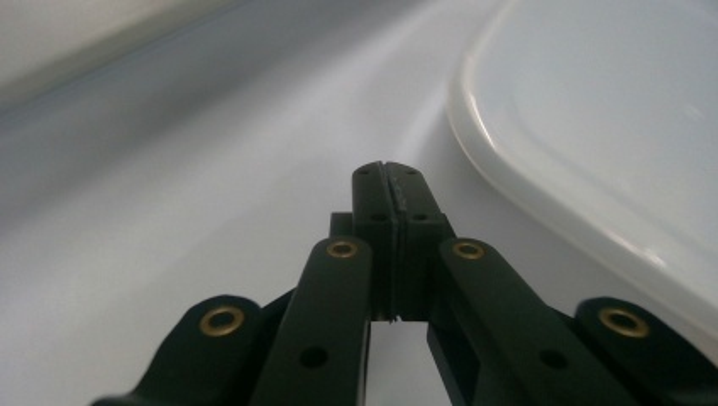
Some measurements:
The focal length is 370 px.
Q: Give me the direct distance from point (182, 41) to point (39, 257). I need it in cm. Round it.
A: I get 10 centimeters.
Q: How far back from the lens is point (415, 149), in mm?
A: Close to 160 millimeters.
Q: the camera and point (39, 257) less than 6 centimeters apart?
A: Nope
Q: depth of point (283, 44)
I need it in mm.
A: Somewhere near 171 millimeters.
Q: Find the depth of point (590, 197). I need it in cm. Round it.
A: The camera is 16 centimeters from point (590, 197).
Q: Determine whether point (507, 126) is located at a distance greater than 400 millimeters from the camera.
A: Nope
